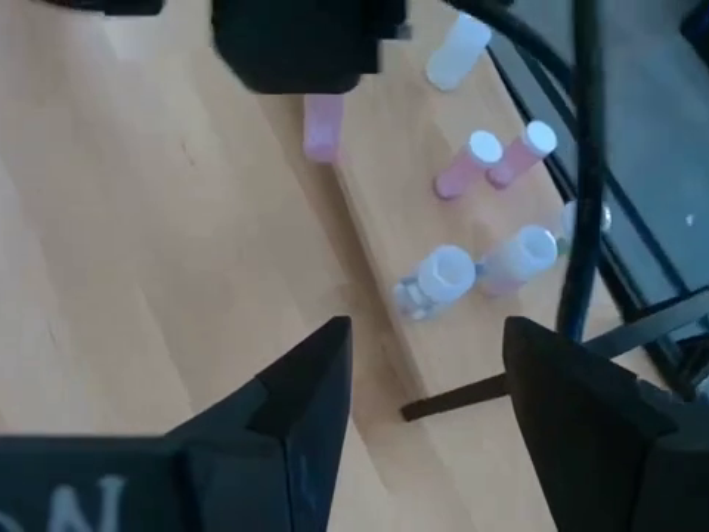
Prompt: distance camera the spot at (640, 223)
Response: Looks like 179.2 cm.

Prompt: is the spot at (33, 213) further away than 80 cm from cam
Return a boolean.
Response: False

Prompt: Say which is more distant from the camera: the spot at (83, 244) or the spot at (513, 223).
Response: I'd go with the spot at (513, 223).

Prompt: Give the depth of the spot at (352, 161) relative to the camera.
Response: It's about 36.9 cm away.

Prompt: 10 cm — is the spot at (27, 181) closer than that to the camera? Return a boolean.
Response: False

Prompt: Need depth of the spot at (203, 399) from the camera.
Response: About 32.1 cm.

Prompt: how far away is the spot at (83, 244) from the spot at (352, 161)
Response: Approximately 19.7 cm.

Prompt: Report the point-to-point distance between the spot at (513, 223) and the spot at (27, 181).
Response: Just about 36.3 cm.

